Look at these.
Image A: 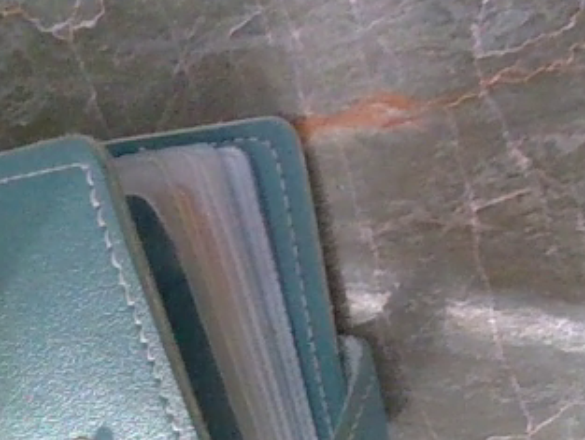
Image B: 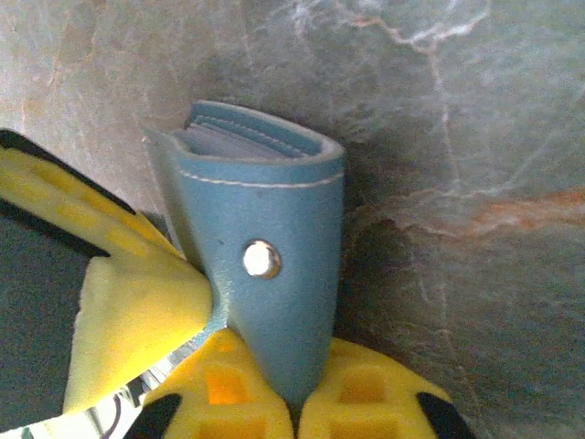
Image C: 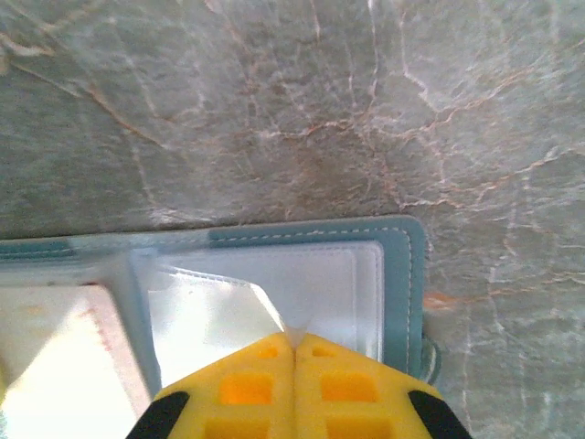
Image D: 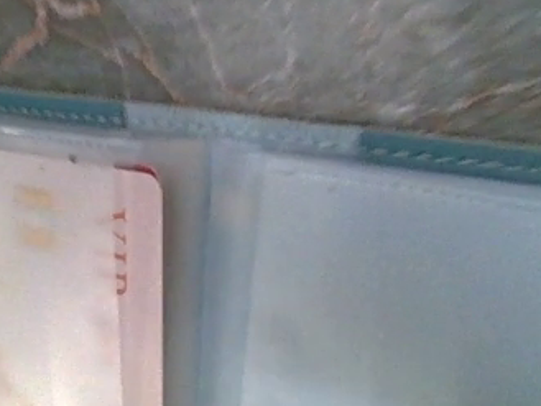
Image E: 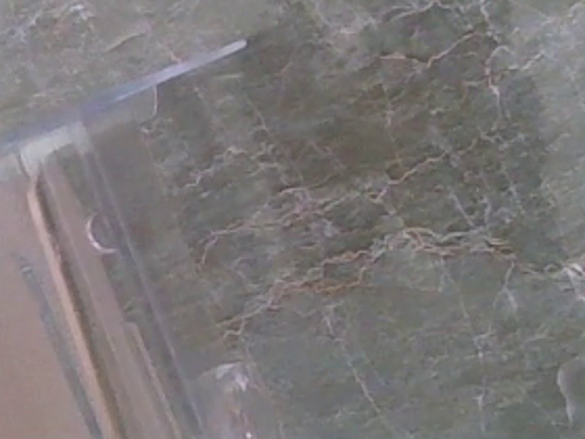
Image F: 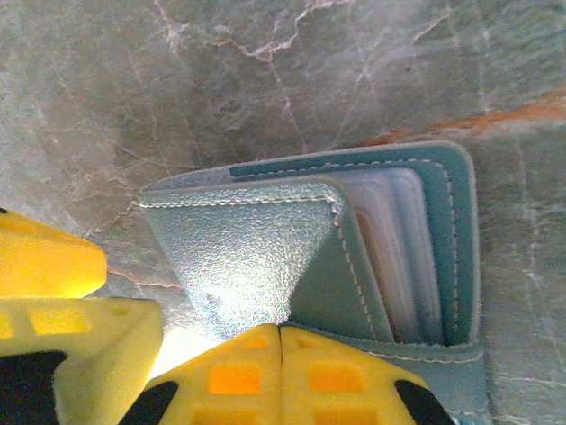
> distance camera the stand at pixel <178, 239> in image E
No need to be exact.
195 mm
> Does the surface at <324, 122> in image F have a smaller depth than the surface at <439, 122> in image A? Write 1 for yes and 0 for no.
1
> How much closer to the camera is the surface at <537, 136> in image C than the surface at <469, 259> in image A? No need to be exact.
36 mm
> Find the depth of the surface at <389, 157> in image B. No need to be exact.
65 mm
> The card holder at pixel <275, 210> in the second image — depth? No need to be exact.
54 mm
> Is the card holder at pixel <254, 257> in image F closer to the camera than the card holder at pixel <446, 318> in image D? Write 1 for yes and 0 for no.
1
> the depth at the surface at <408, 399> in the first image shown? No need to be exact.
135 mm
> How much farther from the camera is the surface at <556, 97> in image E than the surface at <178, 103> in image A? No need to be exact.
45 mm
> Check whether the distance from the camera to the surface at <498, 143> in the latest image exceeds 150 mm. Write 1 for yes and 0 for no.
0
